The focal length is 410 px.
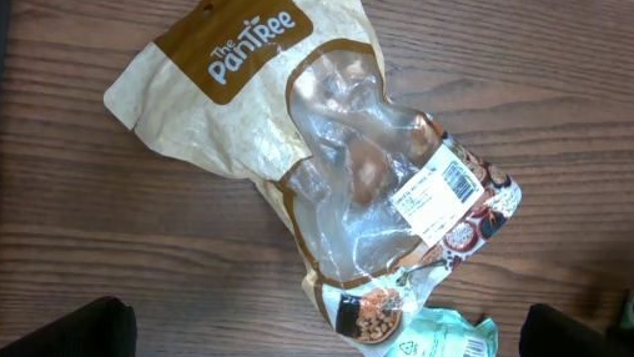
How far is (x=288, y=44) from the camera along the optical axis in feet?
0.68

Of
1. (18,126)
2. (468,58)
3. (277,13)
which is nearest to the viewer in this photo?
(277,13)

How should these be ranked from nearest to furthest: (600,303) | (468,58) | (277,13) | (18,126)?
(277,13) → (18,126) → (468,58) → (600,303)

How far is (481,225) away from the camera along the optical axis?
9.61 inches

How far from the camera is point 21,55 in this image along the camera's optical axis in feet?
0.74

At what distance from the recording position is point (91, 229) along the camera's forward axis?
239 mm

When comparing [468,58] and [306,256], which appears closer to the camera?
[306,256]

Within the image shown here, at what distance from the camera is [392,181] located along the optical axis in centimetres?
23.0

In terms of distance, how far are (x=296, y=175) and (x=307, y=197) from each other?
15 mm

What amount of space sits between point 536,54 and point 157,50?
0.24 m

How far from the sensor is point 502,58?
0.890ft

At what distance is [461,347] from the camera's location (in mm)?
260

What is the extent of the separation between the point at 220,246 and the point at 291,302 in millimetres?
58

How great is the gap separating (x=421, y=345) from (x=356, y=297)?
6.2 centimetres

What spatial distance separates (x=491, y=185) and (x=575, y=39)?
13.2cm

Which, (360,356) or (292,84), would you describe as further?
(360,356)

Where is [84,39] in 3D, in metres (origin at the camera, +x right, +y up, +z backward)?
(-0.132, 0.079, -0.231)

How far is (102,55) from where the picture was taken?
233 millimetres

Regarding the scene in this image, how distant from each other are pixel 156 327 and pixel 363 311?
127mm

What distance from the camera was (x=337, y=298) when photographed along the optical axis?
0.23 m

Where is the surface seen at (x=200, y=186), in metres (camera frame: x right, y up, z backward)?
(-0.071, -0.005, -0.247)

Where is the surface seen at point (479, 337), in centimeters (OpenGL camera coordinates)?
(10.8, -10.6, -26.6)

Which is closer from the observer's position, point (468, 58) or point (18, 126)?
point (18, 126)
